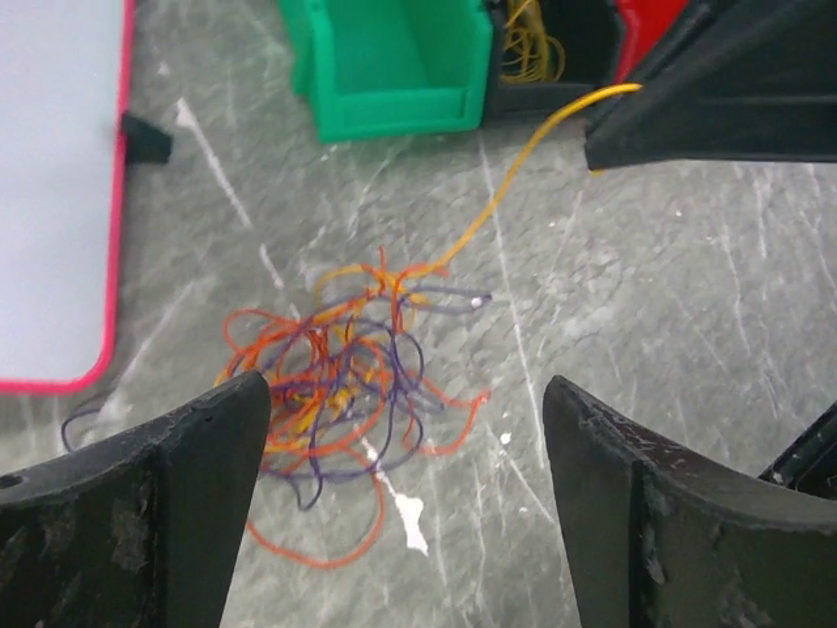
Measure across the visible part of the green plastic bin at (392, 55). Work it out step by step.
Actual span ≈ 13.1 cm
Edge pixels: (293, 70), (487, 70)
Apparent span = 487 - 293 = 194 px
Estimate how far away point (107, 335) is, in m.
0.30
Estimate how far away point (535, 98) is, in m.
0.42
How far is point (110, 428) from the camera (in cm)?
29.9
